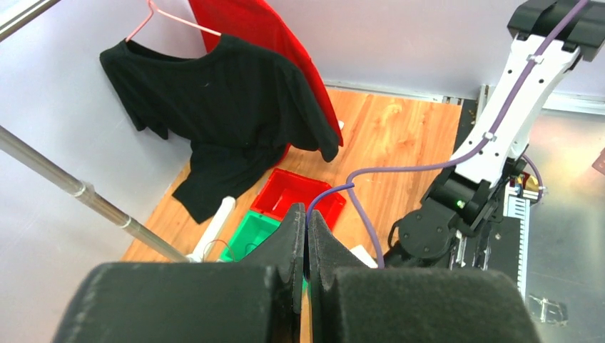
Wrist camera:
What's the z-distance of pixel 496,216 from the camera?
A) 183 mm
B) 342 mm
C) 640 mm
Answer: C
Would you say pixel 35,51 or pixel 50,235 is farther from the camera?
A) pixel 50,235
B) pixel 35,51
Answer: A
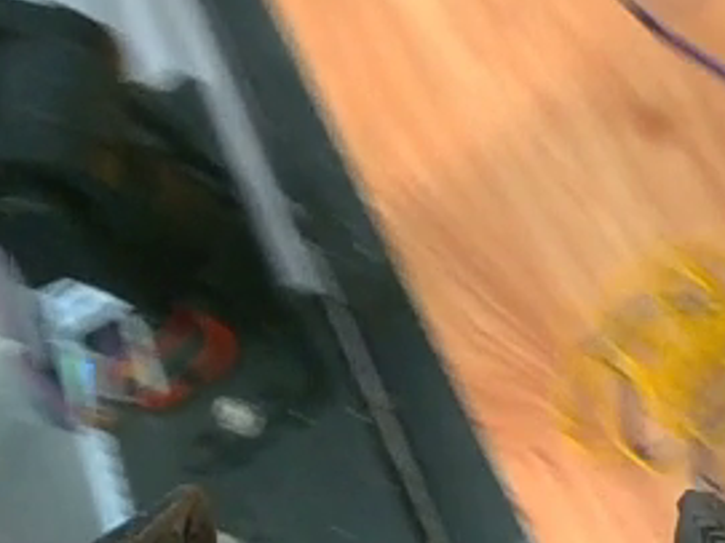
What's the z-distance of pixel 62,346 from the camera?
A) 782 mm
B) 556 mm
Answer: B
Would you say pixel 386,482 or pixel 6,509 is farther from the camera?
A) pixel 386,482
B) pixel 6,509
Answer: B
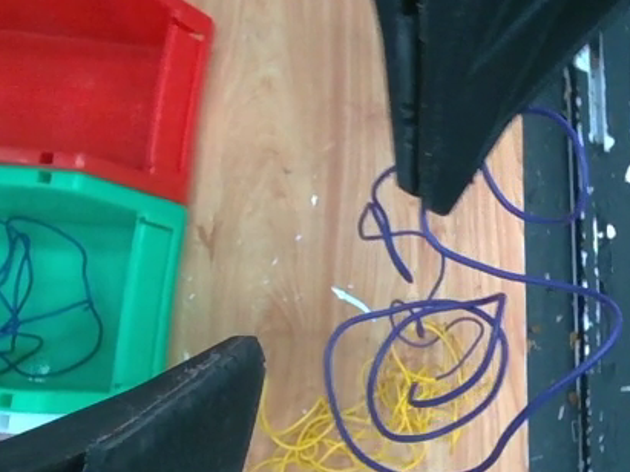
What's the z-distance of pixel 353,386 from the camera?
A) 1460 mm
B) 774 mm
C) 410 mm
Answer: C
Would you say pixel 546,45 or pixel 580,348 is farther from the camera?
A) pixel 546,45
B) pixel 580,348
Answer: B
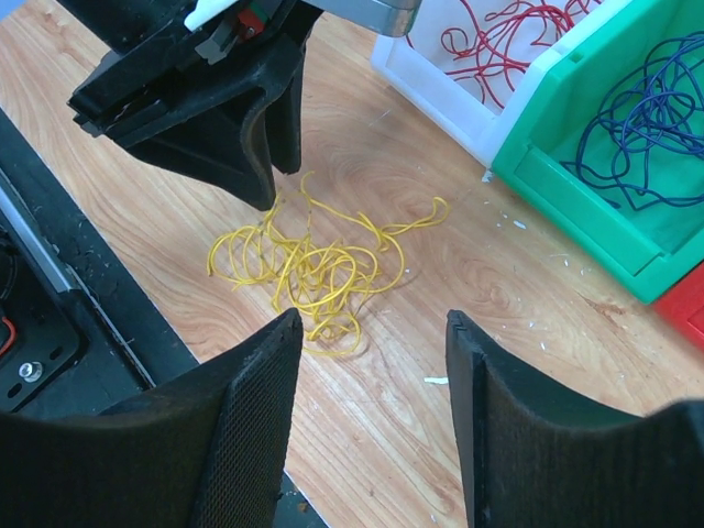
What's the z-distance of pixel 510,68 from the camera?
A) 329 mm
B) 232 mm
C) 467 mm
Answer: A
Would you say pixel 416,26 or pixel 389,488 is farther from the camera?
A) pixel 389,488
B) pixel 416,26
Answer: B
